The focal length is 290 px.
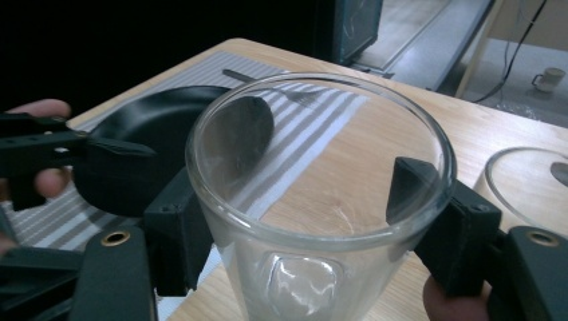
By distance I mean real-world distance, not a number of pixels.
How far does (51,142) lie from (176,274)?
0.143 meters

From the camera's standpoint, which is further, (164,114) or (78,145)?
(164,114)

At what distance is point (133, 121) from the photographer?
1.200 ft

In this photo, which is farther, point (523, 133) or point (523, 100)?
point (523, 100)

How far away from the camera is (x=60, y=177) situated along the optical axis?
0.170m

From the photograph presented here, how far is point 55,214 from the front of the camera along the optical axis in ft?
0.936

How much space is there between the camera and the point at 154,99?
382mm

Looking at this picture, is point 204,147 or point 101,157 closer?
point 204,147

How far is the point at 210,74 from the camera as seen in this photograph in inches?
18.63

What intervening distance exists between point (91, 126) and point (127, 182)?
14.6cm

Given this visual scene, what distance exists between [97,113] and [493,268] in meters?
0.474

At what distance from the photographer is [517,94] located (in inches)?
59.50

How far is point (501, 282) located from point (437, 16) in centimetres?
285.3

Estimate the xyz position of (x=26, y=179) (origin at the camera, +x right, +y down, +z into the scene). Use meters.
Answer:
(-0.143, 0.011, 0.161)

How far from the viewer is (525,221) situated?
0.428ft

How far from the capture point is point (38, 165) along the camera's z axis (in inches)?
6.25

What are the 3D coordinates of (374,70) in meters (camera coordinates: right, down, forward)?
(0.559, -0.552, 1.775)
